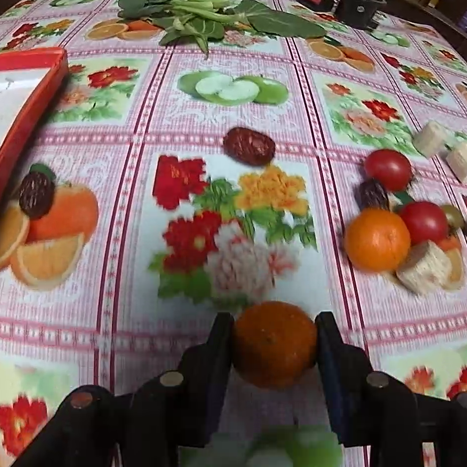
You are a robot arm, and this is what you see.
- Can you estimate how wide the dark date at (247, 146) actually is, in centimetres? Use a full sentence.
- The estimated width of the dark date at (247, 146) is 2.0 centimetres.
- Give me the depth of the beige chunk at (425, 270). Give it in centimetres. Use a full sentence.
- Looking through the camera, the beige chunk at (425, 270) is about 14.8 centimetres away.
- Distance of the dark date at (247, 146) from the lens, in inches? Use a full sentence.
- Measured from the camera, the dark date at (247, 146) is 6.6 inches away.
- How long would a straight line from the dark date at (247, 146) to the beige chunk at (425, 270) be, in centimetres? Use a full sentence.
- distance from the dark date at (247, 146) to the beige chunk at (425, 270) is roughly 11.9 centimetres
